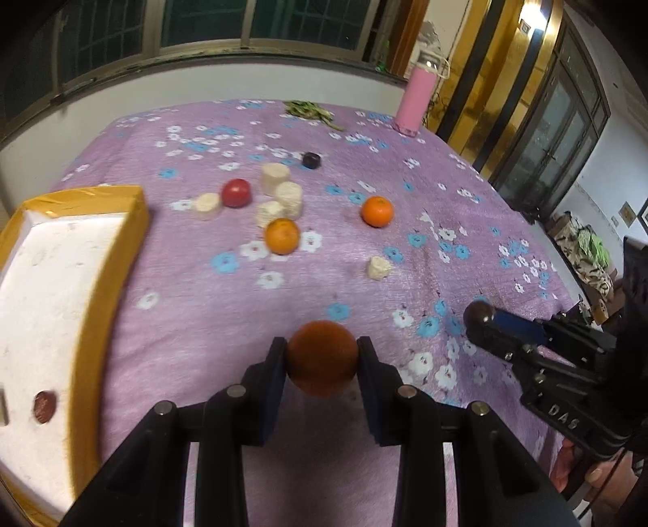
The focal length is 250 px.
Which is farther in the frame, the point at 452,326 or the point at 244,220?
the point at 244,220

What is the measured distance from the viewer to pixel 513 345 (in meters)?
0.118

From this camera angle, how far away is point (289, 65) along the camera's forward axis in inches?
33.37

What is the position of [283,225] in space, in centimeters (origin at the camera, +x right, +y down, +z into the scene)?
(-3.0, -4.4, 20.0)

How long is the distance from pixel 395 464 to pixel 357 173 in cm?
34.2

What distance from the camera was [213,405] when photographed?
0.225 feet

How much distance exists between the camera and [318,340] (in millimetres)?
110

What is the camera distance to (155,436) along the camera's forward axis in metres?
0.051

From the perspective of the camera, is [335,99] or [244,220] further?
[335,99]

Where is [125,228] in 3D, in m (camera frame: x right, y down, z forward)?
(-0.161, -0.042, 0.157)

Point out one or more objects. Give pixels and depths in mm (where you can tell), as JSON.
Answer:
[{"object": "yellow tray", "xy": [136, 227], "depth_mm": 176}, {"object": "dark fruit", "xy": [479, 313], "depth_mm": 147}, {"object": "red fruit", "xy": [236, 193], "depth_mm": 226}, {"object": "small red disc", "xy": [45, 405]}, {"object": "pink bottle", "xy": [417, 99], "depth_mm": 443}, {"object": "dark plum", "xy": [311, 159], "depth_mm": 303}]

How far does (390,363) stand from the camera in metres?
0.175

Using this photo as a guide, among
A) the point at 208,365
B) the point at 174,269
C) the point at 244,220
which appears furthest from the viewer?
the point at 244,220

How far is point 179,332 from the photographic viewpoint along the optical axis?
0.156 metres

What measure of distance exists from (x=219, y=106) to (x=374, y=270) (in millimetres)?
515

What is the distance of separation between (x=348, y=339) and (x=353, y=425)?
0.074 metres

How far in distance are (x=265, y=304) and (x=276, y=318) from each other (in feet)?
0.045

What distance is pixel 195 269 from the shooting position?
0.189 meters
